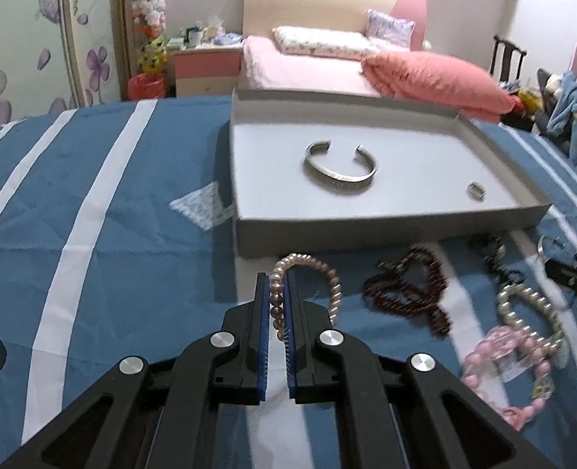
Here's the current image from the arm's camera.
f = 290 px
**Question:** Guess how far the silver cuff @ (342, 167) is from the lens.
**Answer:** approx. 269 mm

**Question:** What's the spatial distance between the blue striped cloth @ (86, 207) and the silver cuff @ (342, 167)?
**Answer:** approx. 230 mm

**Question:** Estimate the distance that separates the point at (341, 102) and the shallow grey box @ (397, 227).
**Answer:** approx. 206 mm

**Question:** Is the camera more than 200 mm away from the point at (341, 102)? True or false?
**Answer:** true

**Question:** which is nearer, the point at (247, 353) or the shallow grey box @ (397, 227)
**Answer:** the point at (247, 353)

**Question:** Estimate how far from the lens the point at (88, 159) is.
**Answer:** approx. 242 mm

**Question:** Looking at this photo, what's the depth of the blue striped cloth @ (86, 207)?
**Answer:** approx. 199 mm

